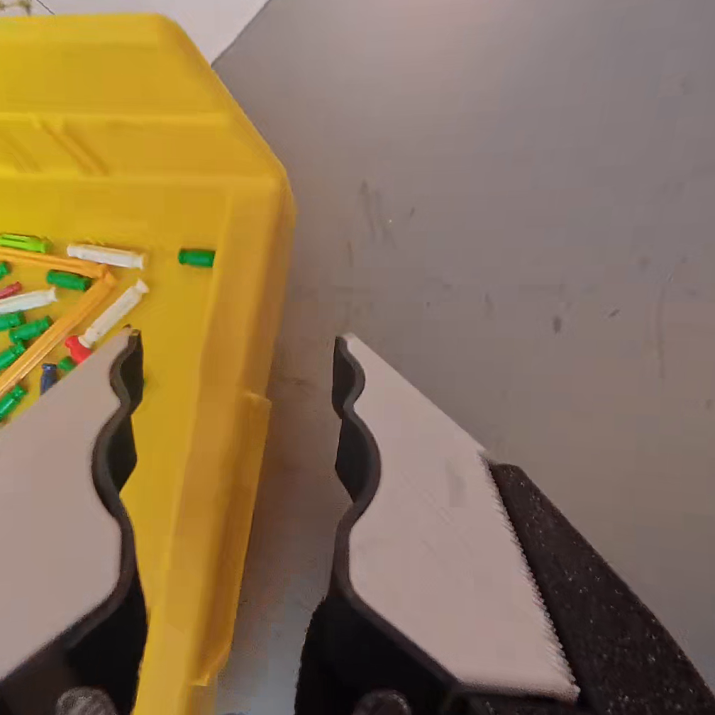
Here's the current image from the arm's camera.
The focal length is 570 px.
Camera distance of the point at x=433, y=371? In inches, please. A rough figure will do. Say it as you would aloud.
eight inches
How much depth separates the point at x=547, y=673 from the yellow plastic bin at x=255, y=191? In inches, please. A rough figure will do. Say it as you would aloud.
four inches
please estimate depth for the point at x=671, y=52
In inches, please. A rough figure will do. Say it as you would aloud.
eight inches
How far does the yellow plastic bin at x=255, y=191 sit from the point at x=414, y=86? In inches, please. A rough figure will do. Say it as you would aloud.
four inches
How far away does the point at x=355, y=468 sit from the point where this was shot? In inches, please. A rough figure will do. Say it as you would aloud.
four inches
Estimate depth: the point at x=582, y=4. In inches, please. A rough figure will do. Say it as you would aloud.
nine inches
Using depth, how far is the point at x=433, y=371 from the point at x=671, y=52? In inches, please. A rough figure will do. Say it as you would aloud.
five inches
